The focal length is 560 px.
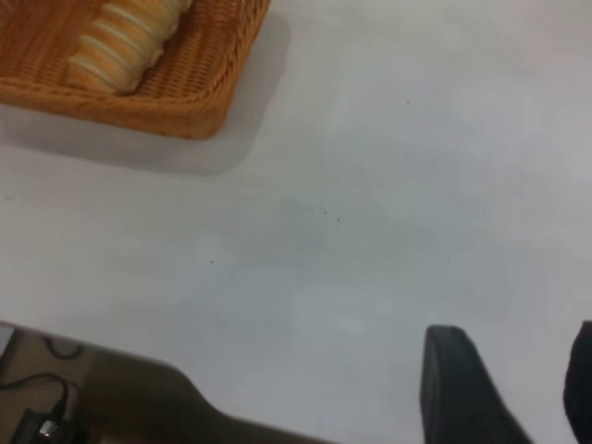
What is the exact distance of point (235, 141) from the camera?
1.658 ft

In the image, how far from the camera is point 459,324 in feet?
1.400

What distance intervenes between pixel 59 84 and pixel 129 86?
83 mm

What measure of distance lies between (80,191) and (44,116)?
9.2cm

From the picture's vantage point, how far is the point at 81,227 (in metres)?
0.471

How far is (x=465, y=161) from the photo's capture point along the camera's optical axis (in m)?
0.490

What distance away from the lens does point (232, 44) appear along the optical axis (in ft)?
1.421

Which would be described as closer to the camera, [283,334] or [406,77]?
[283,334]

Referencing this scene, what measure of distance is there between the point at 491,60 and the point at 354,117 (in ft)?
0.481

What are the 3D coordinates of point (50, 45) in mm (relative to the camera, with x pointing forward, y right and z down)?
(548, -232, -174)

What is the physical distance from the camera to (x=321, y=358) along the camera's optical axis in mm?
418

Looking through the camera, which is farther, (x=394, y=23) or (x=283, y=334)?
(x=394, y=23)

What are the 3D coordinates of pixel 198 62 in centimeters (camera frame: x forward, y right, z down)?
(53.1, -8.7, -15.4)

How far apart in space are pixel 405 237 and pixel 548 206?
0.399 ft

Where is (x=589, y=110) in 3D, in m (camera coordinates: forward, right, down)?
(0.511, 0.268, -0.104)

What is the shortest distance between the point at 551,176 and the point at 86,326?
0.398 metres

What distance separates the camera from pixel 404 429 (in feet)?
1.295

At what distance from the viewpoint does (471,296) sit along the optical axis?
17.17 inches

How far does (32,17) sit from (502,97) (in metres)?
0.463

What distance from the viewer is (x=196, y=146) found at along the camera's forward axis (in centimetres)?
50.4

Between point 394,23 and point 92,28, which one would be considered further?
point 394,23
